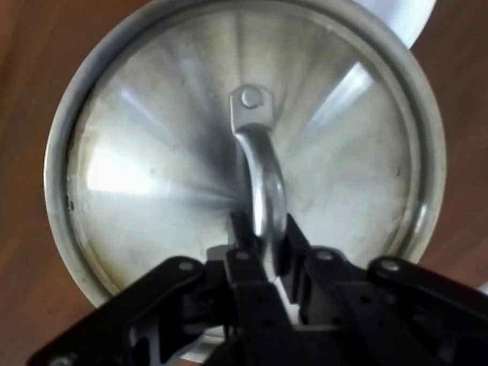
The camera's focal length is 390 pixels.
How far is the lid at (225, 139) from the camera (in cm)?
19.1
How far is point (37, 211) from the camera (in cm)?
35.0
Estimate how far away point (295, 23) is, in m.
0.179
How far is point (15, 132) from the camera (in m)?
0.310
